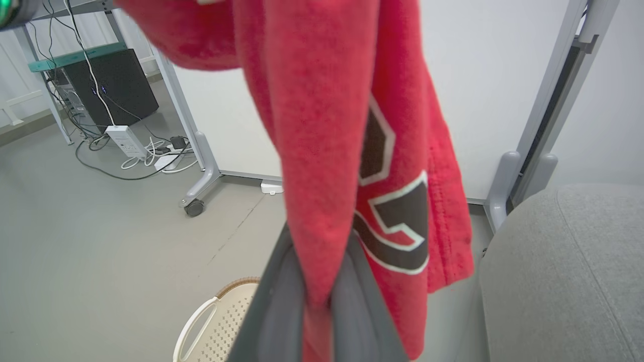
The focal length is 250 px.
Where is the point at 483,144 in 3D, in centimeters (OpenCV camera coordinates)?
(40.8, -9.1, 60.2)

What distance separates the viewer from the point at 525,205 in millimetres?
381

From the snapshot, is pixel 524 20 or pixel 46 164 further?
pixel 46 164

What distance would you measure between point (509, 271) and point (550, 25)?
0.462 m

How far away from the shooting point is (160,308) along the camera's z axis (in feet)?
1.972

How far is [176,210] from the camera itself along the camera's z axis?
90.3 centimetres

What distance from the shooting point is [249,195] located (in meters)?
0.936

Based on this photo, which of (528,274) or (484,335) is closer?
(528,274)

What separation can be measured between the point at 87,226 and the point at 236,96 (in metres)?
0.758

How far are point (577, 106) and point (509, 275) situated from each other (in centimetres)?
42.8

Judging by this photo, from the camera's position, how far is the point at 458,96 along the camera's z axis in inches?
21.85

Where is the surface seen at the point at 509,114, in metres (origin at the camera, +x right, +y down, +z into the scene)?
(0.433, -0.151, 0.544)

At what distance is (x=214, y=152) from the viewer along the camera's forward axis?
2.991ft

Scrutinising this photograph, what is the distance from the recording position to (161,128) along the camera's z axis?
1.607 m

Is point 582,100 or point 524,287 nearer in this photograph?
point 524,287

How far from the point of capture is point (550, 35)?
43.9 centimetres

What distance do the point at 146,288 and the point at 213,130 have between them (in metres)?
0.518
